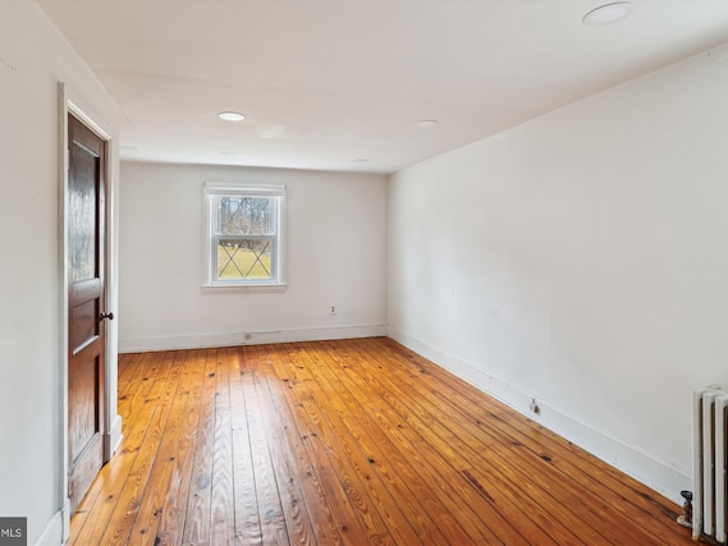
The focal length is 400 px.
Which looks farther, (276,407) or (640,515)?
(276,407)

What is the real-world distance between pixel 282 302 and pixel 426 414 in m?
2.87

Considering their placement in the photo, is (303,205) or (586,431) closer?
(586,431)

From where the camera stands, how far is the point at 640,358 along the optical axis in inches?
94.3

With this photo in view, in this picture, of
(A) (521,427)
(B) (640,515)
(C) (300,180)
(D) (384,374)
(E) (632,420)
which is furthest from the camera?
(C) (300,180)

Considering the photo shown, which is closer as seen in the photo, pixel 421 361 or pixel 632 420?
pixel 632 420

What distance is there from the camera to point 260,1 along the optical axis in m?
1.55

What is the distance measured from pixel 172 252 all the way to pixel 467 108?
3932 mm

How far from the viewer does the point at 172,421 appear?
3.01 meters

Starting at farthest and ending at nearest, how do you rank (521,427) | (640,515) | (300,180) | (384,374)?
(300,180)
(384,374)
(521,427)
(640,515)

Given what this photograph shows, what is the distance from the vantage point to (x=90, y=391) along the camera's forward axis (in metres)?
2.22

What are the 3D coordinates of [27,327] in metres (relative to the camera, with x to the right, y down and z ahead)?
(-1.30, 0.21, 1.48)

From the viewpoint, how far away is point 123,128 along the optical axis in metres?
3.25

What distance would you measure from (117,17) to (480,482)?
9.62 ft

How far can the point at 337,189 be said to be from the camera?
18.5 ft

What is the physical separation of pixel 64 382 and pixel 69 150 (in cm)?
111

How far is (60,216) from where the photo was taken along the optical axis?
67.9 inches

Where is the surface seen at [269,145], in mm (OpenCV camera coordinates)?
(-931, -1252, 3867)

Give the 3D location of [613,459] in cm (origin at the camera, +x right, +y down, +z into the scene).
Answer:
(153, 115, 253)

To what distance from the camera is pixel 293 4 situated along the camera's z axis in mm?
1569

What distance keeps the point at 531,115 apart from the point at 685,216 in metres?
1.32

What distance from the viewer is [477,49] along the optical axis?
6.46 feet

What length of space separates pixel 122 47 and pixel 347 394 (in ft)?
9.82
